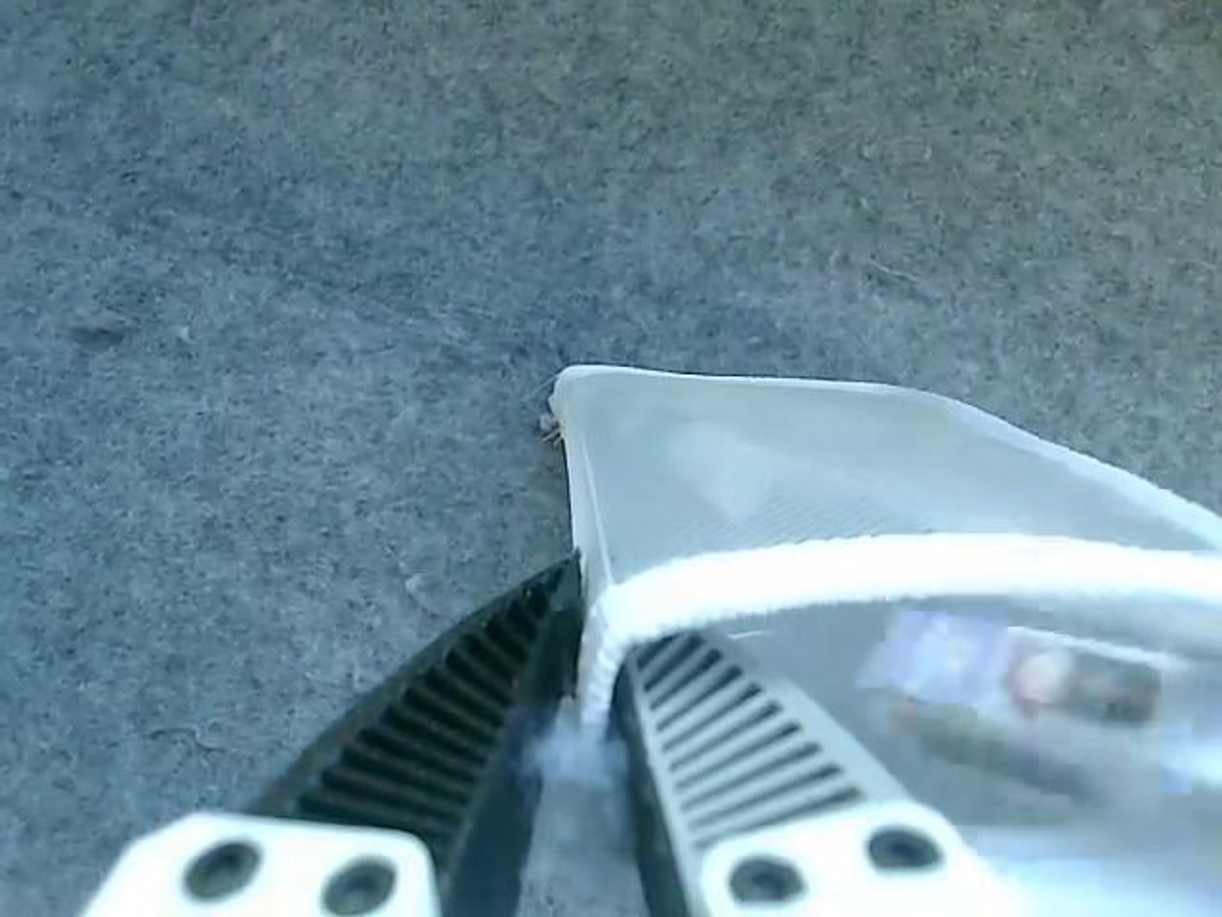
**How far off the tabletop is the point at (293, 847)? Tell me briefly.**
It's 21.6 centimeters up.

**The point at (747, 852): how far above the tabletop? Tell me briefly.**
It's 21.8 centimeters up.

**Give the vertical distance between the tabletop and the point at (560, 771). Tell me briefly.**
It's 18.2 centimeters up.

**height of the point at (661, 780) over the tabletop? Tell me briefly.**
Its height is 20.2 centimeters.

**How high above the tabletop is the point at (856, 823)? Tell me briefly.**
It's 21.5 centimeters up.

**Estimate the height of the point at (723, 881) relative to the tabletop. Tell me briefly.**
Its height is 21.9 centimeters.

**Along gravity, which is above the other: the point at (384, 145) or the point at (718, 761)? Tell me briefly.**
It's the point at (718, 761).

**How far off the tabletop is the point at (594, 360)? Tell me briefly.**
Its height is 0.0 centimeters.

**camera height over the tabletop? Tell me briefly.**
It's 29.6 centimeters up.

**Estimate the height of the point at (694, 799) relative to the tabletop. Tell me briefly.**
It's 20.5 centimeters up.

